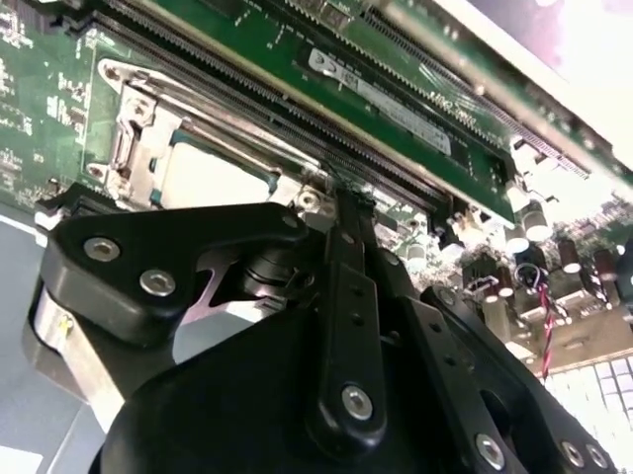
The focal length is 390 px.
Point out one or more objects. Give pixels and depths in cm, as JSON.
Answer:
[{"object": "cpu", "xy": [213, 180], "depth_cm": 15.3}, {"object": "cover", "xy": [129, 138], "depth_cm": 14.7}]

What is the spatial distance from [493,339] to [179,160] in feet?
0.398

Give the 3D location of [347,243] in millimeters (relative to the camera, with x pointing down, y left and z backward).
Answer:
(2, -10, -117)

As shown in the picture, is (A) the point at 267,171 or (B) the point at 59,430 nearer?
(A) the point at 267,171

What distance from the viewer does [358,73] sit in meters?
0.109

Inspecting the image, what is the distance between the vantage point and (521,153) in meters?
0.130

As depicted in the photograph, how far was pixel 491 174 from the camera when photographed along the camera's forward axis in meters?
0.121

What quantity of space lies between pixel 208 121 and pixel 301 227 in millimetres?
54

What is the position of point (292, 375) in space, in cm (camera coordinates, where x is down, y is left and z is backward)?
(2.5, 0.4, -7.0)

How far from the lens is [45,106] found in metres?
0.149

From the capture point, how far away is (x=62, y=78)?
0.138 meters

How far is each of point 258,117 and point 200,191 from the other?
44mm

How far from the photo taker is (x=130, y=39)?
118 millimetres

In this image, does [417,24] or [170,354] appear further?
[170,354]

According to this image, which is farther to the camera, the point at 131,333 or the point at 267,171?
the point at 267,171

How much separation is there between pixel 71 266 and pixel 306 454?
5.0 centimetres

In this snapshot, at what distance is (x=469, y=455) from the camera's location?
0.060m

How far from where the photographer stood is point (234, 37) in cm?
8.9
